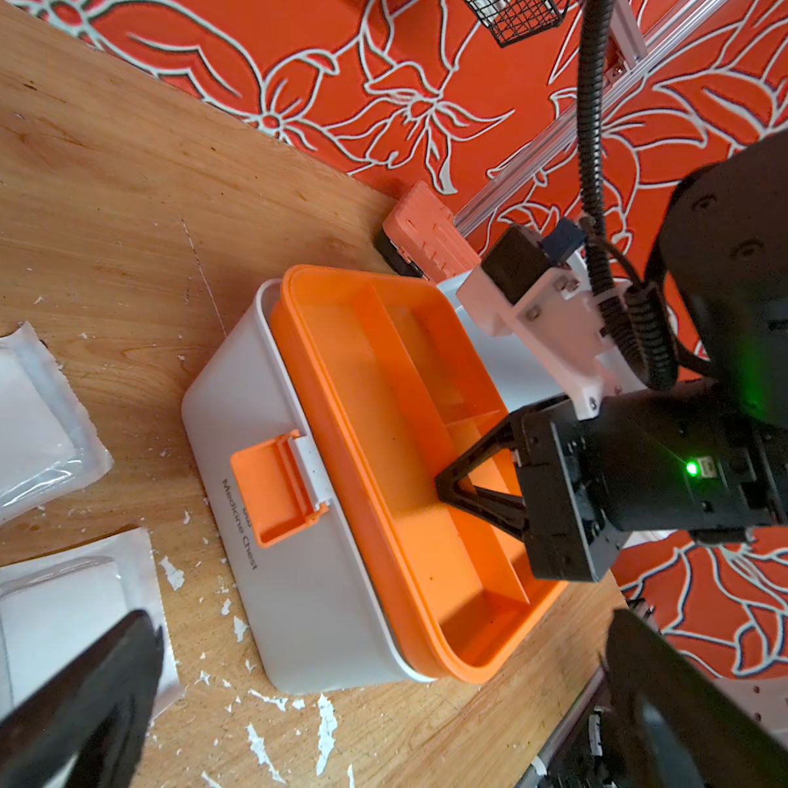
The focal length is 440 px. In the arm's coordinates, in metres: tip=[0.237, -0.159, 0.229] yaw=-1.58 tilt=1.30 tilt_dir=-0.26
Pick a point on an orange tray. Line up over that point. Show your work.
Orange tray: at (401, 423)
Going straight down, the gripper lands at: (98, 728)
Gap right in the picture ~ 0.102 m
Gap up in the picture ~ 0.158 m
Picture right, in the arm's axes = (cos(yaw), sin(yaw)) = (cos(-1.58), sin(-1.58)) = (-0.009, -1.000)
Picture up, in the arm's axes = (-sin(yaw), cos(yaw)) = (1.000, -0.009)
Move = gap right * picture right + gap up * picture up = 0.102 * (-0.009, -1.000) + 0.158 * (1.000, -0.009) = (0.157, -0.103) m
New position = tip + move = (0.237, -0.159) + (0.157, -0.103) = (0.394, -0.262) m
Length of the move = sqrt(0.157**2 + (-0.103)**2) = 0.188 m
Lined up to begin with (within 0.02 m)? 0.188 >= 0.02, so no
